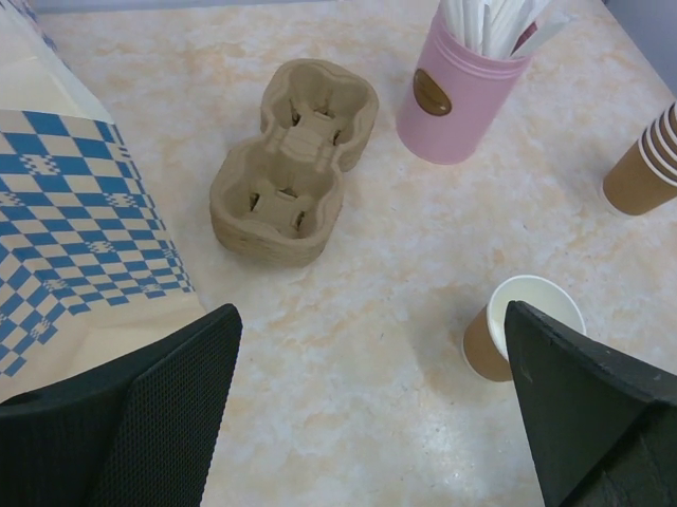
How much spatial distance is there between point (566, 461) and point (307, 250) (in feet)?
0.98

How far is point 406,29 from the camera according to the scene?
0.64 m

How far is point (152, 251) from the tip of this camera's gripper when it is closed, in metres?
0.16

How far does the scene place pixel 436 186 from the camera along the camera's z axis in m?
0.53

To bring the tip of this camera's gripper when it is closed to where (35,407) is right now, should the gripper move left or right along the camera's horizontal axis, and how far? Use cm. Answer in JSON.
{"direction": "left", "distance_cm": 5.5}

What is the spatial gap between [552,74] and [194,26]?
49.9 cm

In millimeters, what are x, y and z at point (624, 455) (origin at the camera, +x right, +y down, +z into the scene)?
(50, 35, 75)

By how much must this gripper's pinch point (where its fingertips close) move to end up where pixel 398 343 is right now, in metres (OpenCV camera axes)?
(0.047, 0.067, 0.288)

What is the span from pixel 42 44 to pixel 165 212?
11.40 inches

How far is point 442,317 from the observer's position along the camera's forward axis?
0.46 metres

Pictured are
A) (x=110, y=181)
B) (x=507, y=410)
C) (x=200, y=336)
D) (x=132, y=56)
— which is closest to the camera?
(x=200, y=336)

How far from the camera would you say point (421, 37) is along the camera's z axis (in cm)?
63.7

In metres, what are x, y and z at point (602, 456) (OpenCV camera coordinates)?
(0.050, 0.039, 0.082)

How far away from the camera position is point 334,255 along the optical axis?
18.45 inches

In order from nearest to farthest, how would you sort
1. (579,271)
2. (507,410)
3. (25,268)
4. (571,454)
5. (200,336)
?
1. (571,454)
2. (200,336)
3. (25,268)
4. (507,410)
5. (579,271)

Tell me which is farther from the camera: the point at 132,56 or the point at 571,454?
the point at 132,56

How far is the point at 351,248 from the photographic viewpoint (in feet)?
1.55

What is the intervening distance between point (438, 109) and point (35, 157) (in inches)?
14.87

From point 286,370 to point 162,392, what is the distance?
1.065ft

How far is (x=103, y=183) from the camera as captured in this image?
20.3cm

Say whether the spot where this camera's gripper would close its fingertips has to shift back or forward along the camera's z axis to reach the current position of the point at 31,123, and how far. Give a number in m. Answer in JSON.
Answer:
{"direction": "forward", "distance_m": 0.023}

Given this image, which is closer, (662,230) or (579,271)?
(579,271)

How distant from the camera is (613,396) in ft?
0.26

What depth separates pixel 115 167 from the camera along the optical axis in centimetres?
19.4

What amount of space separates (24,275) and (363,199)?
324 mm

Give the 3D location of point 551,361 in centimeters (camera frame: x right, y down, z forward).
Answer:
(5.2, 2.6, 10.6)

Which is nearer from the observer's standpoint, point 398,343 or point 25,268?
point 25,268
